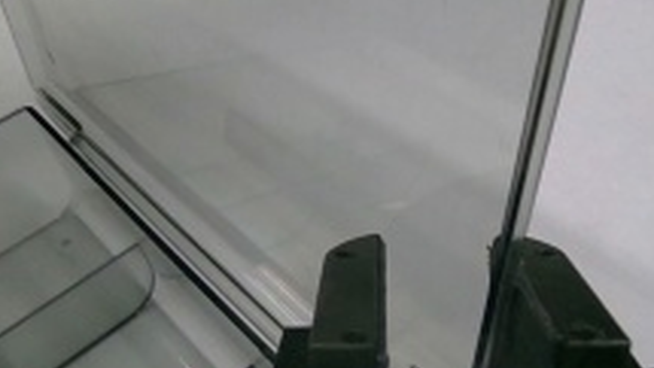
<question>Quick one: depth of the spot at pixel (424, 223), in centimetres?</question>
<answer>8.9 centimetres</answer>
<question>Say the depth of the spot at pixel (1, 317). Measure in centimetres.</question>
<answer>22.0 centimetres</answer>
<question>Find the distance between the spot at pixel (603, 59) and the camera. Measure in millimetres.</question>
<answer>269 millimetres</answer>
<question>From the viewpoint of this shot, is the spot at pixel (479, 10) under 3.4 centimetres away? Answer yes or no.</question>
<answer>No</answer>
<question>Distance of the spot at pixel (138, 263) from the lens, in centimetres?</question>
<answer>20.1 centimetres</answer>
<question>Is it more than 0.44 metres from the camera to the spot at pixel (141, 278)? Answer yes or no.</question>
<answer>No</answer>
